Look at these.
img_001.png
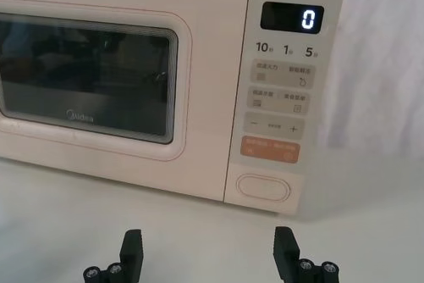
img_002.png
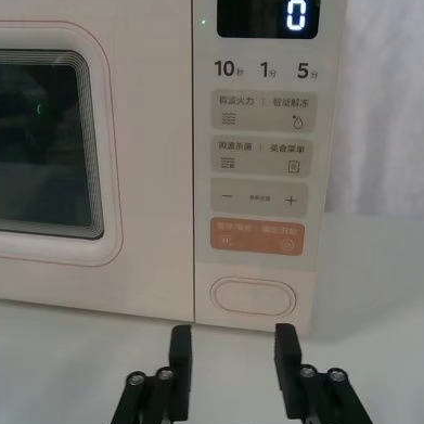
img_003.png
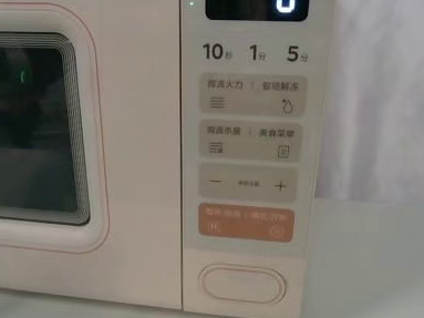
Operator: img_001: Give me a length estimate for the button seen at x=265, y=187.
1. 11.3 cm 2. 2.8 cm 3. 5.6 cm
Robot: 3. 5.6 cm
